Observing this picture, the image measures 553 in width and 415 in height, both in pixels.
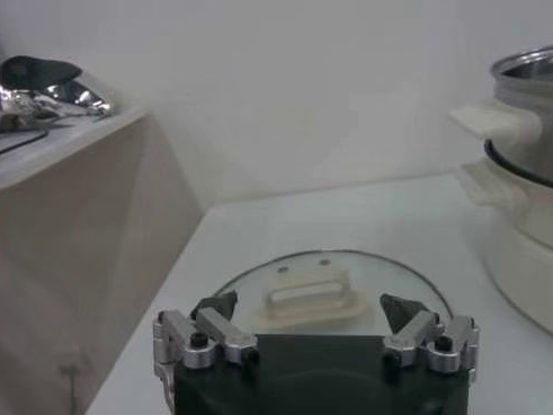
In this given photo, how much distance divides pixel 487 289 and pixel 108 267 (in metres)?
0.775

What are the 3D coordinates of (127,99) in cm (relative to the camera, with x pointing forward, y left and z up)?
(68.9, 27.0, 19.6)

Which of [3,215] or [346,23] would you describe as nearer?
[346,23]

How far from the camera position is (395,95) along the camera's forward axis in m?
0.614

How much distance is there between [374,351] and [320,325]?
239 mm

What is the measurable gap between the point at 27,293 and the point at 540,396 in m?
1.051

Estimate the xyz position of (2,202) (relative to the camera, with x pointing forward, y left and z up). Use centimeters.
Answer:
(82.4, 58.8, 1.1)

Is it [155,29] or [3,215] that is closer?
[155,29]

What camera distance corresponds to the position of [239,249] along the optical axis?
57.1 cm

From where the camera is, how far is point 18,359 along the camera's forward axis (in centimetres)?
105.2

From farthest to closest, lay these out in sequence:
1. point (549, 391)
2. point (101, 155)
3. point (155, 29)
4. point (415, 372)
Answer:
point (101, 155) → point (155, 29) → point (549, 391) → point (415, 372)

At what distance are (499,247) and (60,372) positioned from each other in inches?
45.49

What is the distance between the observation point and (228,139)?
693 millimetres

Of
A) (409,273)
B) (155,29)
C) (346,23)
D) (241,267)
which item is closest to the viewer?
(409,273)

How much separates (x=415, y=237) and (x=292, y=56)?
35.2 centimetres

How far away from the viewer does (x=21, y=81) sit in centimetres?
61.9

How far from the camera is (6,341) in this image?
102.6cm

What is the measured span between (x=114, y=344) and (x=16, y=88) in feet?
2.132

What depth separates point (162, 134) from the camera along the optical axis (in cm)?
70.8

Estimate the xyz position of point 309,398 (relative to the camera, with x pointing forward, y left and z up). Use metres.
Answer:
(0.127, -0.011, -0.066)

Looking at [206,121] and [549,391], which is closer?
[549,391]

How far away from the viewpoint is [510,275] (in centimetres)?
34.9

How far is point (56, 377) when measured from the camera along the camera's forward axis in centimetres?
106.4
